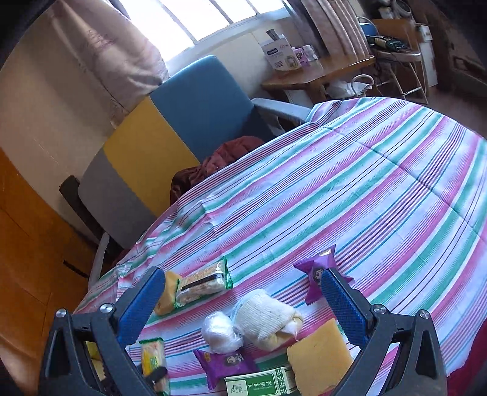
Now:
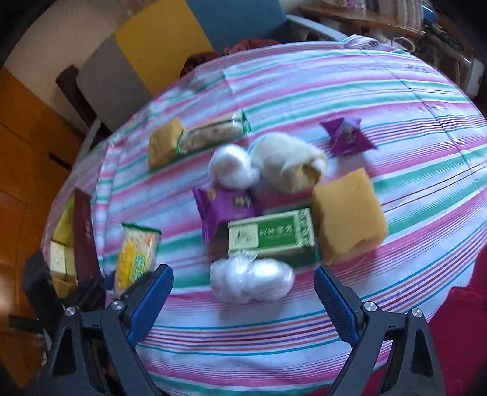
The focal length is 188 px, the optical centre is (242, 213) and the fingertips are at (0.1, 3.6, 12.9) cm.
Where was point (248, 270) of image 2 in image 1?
out of view
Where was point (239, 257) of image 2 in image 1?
out of view
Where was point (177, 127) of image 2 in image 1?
[172, 280]
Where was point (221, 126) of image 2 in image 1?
[207, 284]
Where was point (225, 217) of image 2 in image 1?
[221, 373]
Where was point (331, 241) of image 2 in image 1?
[302, 393]
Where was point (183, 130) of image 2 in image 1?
[179, 279]
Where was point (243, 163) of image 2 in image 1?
[226, 336]
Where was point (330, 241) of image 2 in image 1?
[301, 393]
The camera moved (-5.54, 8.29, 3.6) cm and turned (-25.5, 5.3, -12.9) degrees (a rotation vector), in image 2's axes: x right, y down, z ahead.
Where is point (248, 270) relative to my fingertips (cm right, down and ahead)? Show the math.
Same point in image 1: out of view, so can't triangulate
Depth ≈ 14.2 cm
Right of the camera ≈ 0.5 cm
Down from the camera ≈ 4.5 cm
From the fingertips = (right, down, depth) − fingertips = (0.5, 4.5, 14.2) − (0.1, 3.6, 12.9) = (0.4, 0.9, 1.3) cm
Would the fingertips close on that exact spot? maybe
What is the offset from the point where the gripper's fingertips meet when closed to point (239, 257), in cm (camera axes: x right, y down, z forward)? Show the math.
Same point in image 1: out of view, so can't triangulate
Depth ≈ 14.9 cm
Right of the camera = (x − centre x) × depth / focal length = (239 − 242) × 14.9 / 188 = -0.2 cm
Down from the camera = (y − centre y) × depth / focal length = (257 − 213) × 14.9 / 188 = 3.5 cm
From the fingertips = (right, down, depth) − fingertips = (-0.2, 3.5, 14.9) − (0.1, 3.6, 12.9) = (-0.3, -0.1, 2.0) cm
Would the fingertips close on that exact spot? no
